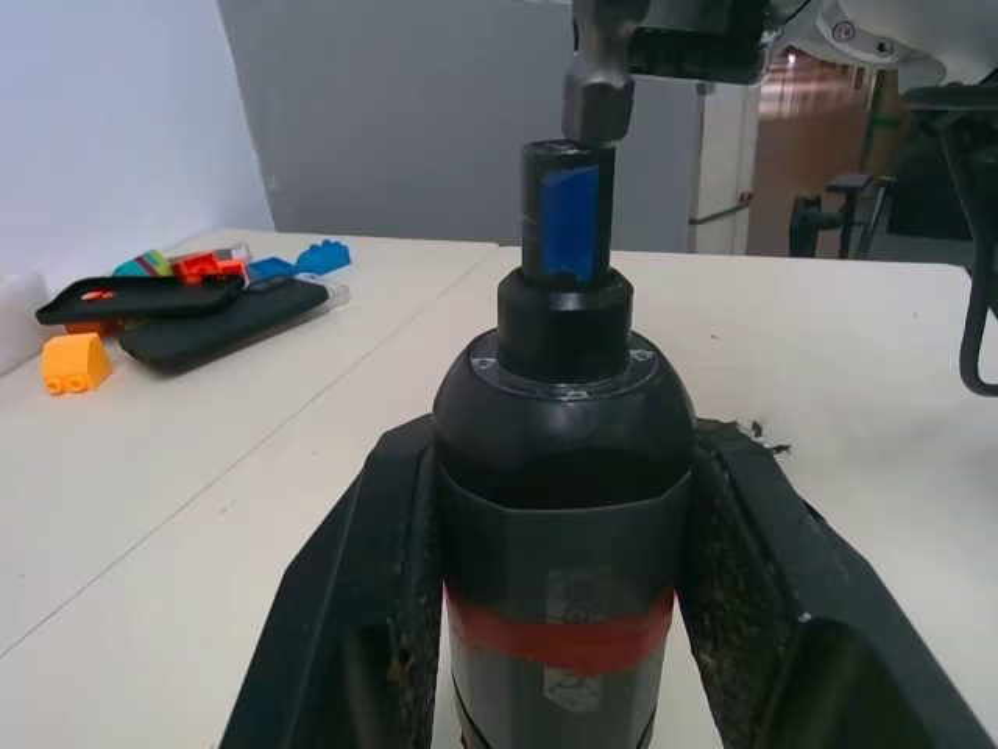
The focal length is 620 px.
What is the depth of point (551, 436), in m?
0.068
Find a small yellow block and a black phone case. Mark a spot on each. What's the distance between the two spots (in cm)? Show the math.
Small yellow block: pixel (74, 359), depth ≈ 43.4 cm
Black phone case: pixel (167, 344), depth ≈ 45.4 cm
Gap in the image plane ≈ 5.9 cm
Depth gap = 45.4 − 43.4 = 2.0 cm
Straight-line distance = √(gap in the image plane² + depth gap²) = √(5.9² + 2.0²) = 6.2 cm
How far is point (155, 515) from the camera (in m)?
0.307
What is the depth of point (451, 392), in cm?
7.7
